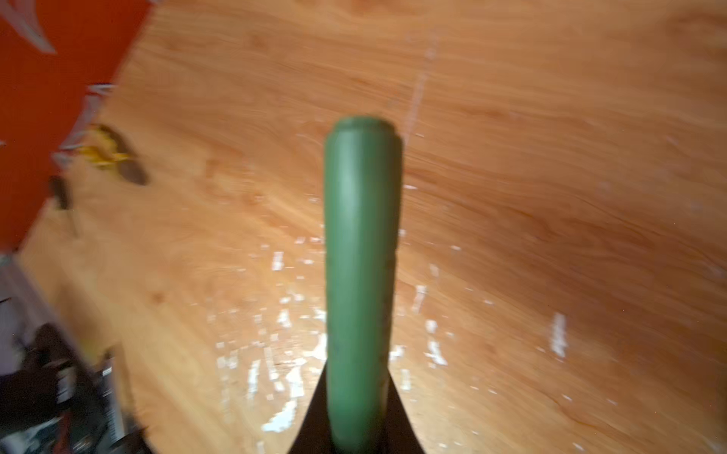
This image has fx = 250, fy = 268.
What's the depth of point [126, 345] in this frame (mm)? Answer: Around 323 millimetres
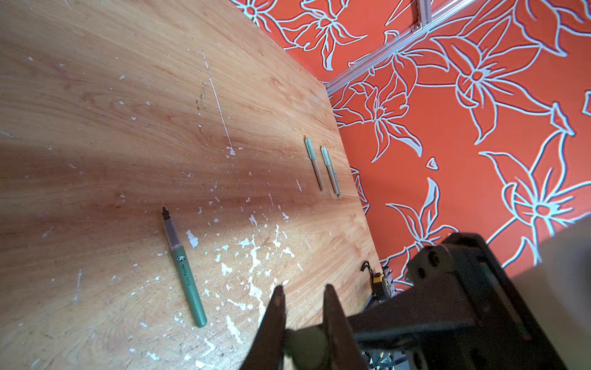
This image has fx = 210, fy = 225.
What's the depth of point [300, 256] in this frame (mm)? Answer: Around 387 millimetres
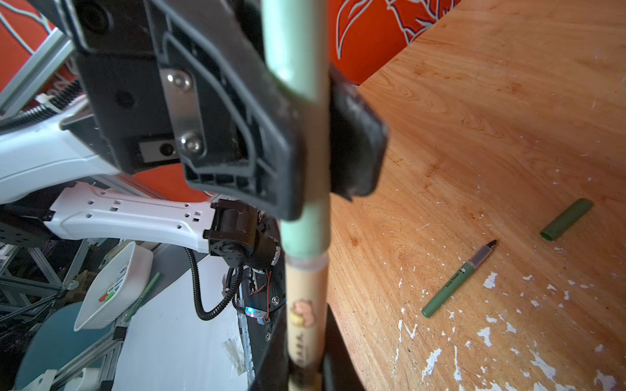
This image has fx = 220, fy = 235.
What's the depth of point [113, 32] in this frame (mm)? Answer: Around 70 millimetres
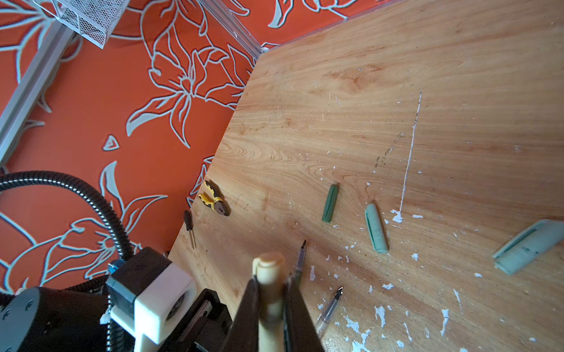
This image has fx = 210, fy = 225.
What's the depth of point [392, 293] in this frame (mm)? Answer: Around 246 millimetres
